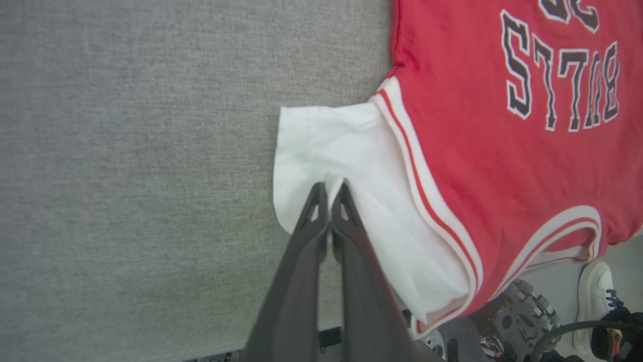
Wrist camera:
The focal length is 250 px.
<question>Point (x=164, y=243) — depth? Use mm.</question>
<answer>112 millimetres</answer>
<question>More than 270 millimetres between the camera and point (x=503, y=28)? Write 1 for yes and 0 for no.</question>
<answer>0</answer>
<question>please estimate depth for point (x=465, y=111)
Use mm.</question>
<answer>145 millimetres</answer>
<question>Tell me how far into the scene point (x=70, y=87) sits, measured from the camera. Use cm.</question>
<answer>9.5 centimetres</answer>
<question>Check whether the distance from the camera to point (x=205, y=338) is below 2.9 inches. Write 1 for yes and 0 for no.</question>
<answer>0</answer>
